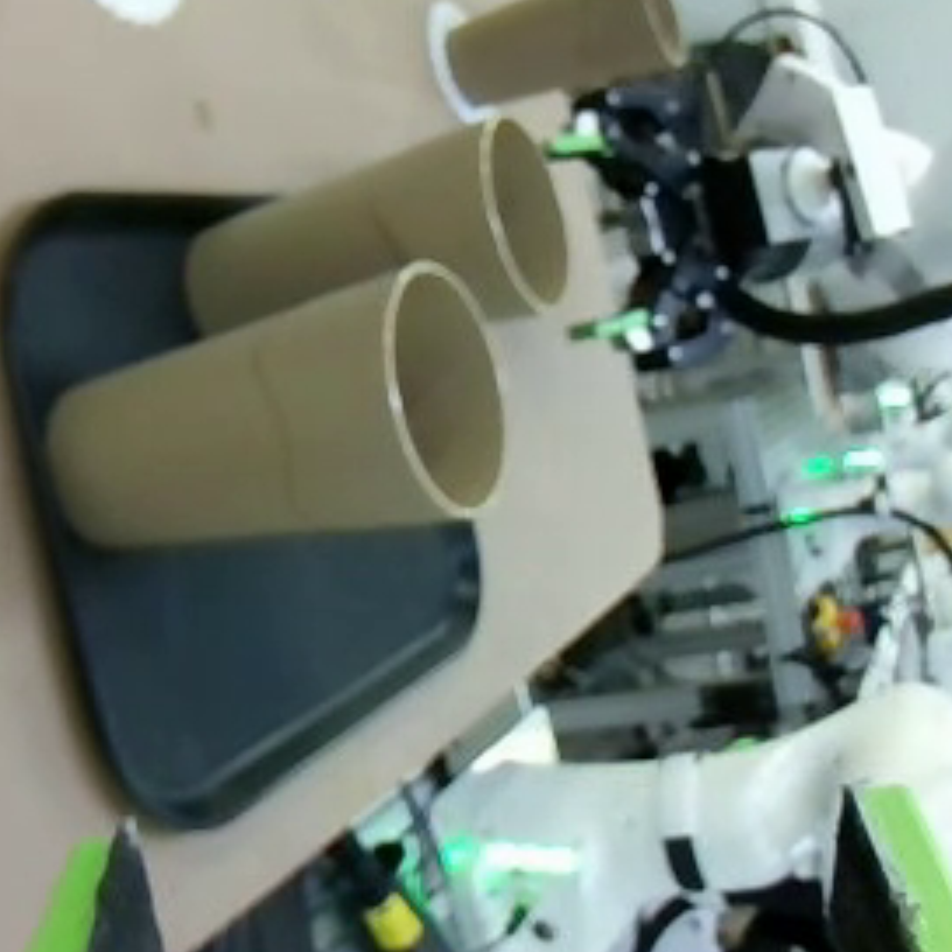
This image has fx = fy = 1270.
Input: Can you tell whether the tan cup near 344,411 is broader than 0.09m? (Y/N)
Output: N
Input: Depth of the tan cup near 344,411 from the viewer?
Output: The depth is 0.391m.
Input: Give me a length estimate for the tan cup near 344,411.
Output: 0.168m or so.
